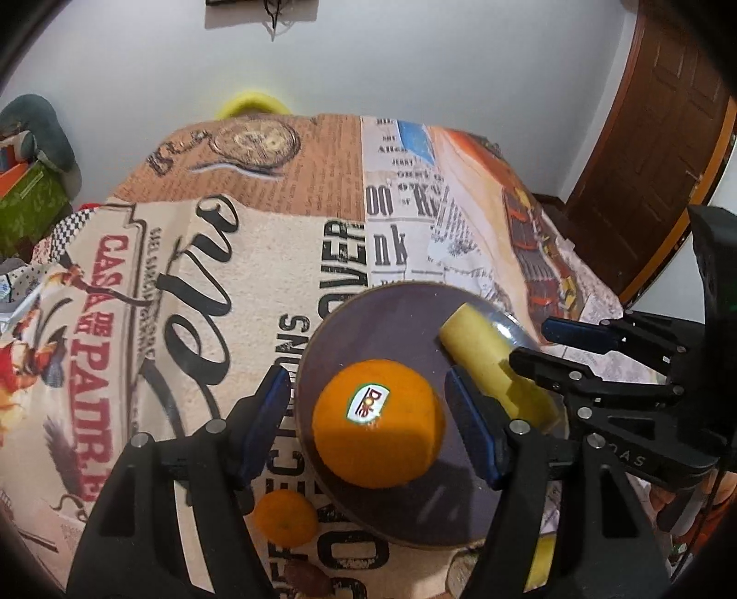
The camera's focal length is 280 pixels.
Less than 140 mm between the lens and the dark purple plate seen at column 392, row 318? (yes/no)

No.

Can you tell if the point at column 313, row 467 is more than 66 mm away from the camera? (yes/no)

Yes.

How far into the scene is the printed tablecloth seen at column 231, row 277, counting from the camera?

216 mm.

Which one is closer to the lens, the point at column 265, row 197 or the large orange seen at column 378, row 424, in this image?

The large orange seen at column 378, row 424.

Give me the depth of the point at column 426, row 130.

421 mm.

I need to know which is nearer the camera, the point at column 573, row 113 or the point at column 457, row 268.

The point at column 457, row 268.

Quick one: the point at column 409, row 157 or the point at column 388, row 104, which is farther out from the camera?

The point at column 388, row 104.

